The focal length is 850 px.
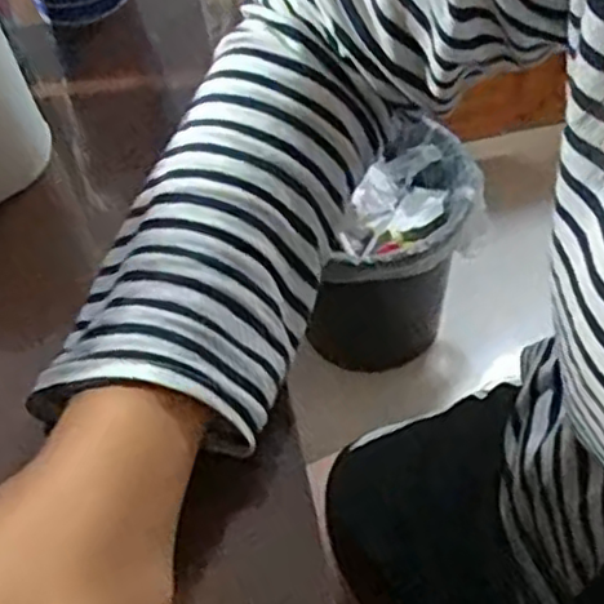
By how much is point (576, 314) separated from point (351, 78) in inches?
5.48

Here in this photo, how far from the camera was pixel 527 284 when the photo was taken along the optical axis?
125.2cm

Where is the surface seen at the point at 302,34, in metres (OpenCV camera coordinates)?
(0.000, -0.115, 0.357)

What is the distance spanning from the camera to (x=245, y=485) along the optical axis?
35.2 cm

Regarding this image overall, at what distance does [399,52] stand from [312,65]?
37 mm

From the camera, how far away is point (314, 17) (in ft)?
1.15

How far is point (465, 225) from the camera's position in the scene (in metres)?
1.02

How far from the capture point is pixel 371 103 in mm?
367

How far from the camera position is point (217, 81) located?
36.1 centimetres

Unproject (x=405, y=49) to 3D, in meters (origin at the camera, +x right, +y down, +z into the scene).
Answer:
(0.043, -0.104, 0.342)

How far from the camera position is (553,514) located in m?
0.45

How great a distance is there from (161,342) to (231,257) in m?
0.04

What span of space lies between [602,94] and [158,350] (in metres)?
0.17

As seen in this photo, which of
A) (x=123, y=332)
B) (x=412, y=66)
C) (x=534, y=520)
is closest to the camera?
(x=123, y=332)

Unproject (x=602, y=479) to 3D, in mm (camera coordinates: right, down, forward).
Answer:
(145, 85, 417)

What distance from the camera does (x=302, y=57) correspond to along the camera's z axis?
353 millimetres

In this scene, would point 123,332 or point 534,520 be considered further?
point 534,520

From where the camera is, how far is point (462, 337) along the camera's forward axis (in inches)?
48.93

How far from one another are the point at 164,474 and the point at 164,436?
1.3cm

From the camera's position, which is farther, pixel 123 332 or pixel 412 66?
pixel 412 66

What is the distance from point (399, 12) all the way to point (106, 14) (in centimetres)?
26.3

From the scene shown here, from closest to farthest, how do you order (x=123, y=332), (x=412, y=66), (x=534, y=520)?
(x=123, y=332), (x=412, y=66), (x=534, y=520)
